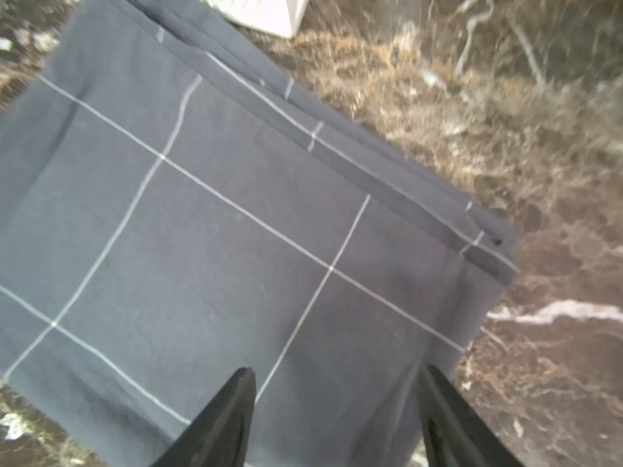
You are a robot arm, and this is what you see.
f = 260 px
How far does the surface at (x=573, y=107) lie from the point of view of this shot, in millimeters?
around 128 mm

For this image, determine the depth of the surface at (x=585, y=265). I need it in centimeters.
around 12.1 cm

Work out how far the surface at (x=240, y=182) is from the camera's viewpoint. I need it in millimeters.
around 136 mm

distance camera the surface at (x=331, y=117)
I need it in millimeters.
around 141 mm

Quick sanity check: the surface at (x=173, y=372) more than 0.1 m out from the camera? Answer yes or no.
yes

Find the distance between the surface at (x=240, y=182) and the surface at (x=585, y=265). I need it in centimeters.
around 18.0 cm

